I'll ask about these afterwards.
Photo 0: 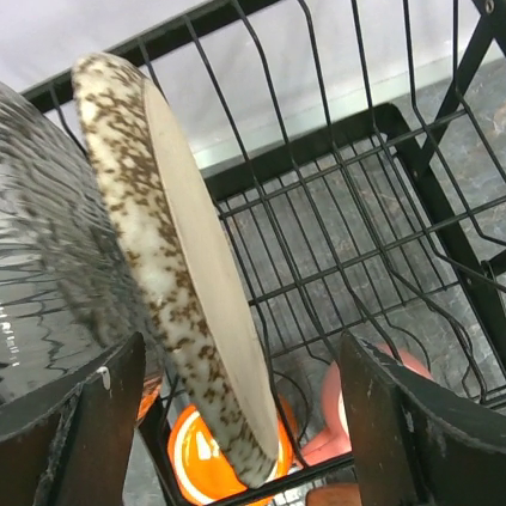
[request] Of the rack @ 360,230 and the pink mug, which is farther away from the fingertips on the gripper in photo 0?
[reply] The rack.
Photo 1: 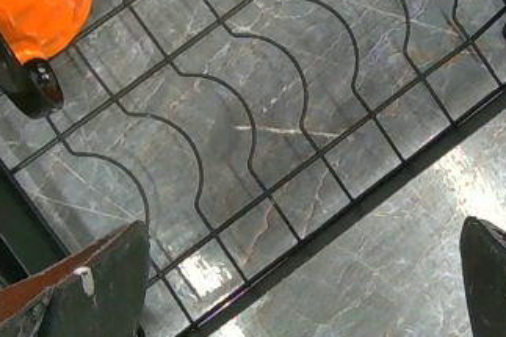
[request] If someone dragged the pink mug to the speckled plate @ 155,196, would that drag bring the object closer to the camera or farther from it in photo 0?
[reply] Closer.
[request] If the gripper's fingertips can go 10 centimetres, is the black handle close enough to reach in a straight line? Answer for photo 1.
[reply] No.
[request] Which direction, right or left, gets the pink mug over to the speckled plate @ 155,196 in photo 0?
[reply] Left.
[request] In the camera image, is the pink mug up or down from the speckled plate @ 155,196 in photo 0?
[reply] Down.
